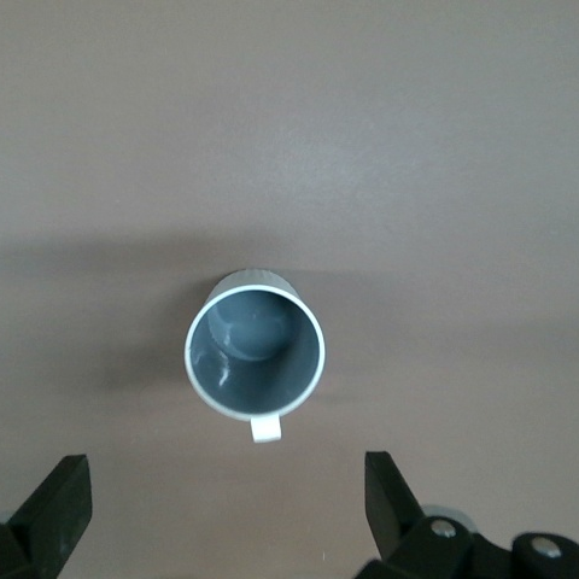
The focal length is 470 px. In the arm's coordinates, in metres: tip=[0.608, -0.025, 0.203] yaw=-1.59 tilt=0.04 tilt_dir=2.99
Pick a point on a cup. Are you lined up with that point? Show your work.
Cup: at (253, 355)
Spot straight below the gripper: (243, 327)
Error right in the image ≈ 0.007 m
Error up in the image ≈ -0.023 m
Image right, in the arm's axes = (cos(yaw), sin(yaw)) = (cos(-1.59), sin(-1.59)) = (-0.019, -1.000)
Image up, in the arm's axes = (-sin(yaw), cos(yaw)) = (1.000, -0.019)
Move = error right · image right + error up · image up = 0.007 · (-0.019, -1.000) + (-0.023) · (1.000, -0.019) = (-0.023, -0.007) m
Target = tip + move = (0.608, -0.025) + (-0.023, -0.007) = (0.585, -0.032) m
Length of the move = √((-0.023)² + (-0.007)²) = 0.024 m
Lined up (within 0.02 m)? 0.024 ≥ 0.02, so no
